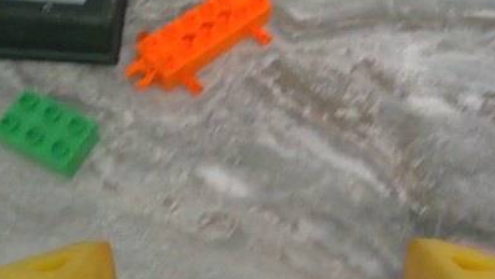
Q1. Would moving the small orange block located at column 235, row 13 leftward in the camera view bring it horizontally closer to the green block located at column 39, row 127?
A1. Yes.

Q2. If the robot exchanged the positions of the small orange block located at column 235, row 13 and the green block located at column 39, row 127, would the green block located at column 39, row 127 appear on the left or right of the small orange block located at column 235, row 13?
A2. Right.

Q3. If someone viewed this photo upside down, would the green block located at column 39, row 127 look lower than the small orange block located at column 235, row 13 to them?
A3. No.

